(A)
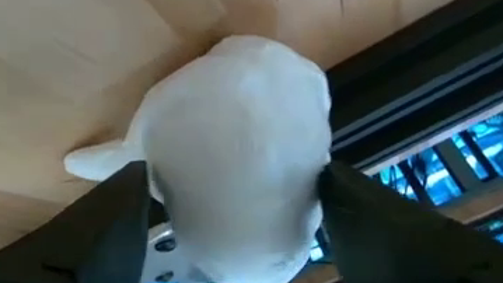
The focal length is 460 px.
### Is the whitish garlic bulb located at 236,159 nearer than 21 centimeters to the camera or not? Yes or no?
yes

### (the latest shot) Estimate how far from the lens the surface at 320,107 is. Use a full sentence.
From the lens, the surface at 320,107 is about 11.0 centimeters away.

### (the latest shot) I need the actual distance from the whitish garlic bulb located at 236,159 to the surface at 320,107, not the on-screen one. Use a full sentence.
The Euclidean distance from the whitish garlic bulb located at 236,159 to the surface at 320,107 measures 2.6 centimeters.

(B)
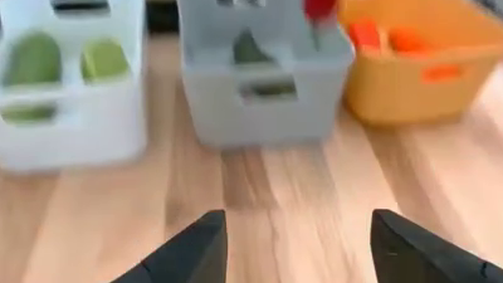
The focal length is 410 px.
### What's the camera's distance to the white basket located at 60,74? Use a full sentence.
The white basket located at 60,74 appears at a camera distance of 40.9 centimeters.

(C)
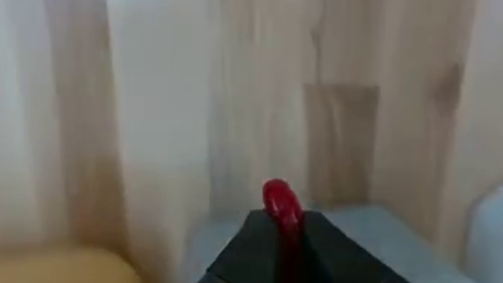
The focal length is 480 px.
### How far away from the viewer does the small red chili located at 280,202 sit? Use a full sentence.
From the lens, the small red chili located at 280,202 is about 10.6 centimeters away.

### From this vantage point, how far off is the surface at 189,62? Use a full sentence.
Along the camera's viewing axis, the surface at 189,62 is 22.7 centimeters out.

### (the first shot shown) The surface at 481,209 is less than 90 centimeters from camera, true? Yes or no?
no

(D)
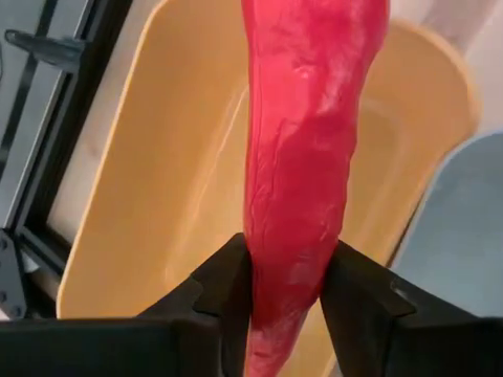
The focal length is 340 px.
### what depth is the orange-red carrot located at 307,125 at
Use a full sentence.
Looking through the camera, the orange-red carrot located at 307,125 is about 6.9 centimeters away.

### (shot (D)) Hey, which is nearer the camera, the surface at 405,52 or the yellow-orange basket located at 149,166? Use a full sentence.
Out of the surface at 405,52 and the yellow-orange basket located at 149,166, closest to the camera is the surface at 405,52.

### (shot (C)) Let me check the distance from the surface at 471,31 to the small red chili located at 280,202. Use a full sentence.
The small red chili located at 280,202 lies at a distance from the surface at 471,31 of about 18.1 centimeters.

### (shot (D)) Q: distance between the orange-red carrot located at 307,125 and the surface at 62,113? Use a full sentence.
As the crow flies, the orange-red carrot located at 307,125 to the surface at 62,113 is 25.6 centimeters.

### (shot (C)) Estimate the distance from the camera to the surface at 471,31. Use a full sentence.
As far as I can tell, the surface at 471,31 is 23.9 centimeters from the camera.

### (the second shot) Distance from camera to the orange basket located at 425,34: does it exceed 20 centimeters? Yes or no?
yes

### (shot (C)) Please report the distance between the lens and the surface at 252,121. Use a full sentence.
From the lens, the surface at 252,121 is about 24.1 centimeters away.

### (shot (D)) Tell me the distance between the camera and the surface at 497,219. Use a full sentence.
Measured from the camera, the surface at 497,219 is 17.3 centimeters away.

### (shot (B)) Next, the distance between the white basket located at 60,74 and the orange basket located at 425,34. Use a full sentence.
The distance separating the white basket located at 60,74 and the orange basket located at 425,34 is roughly 39.1 centimeters.

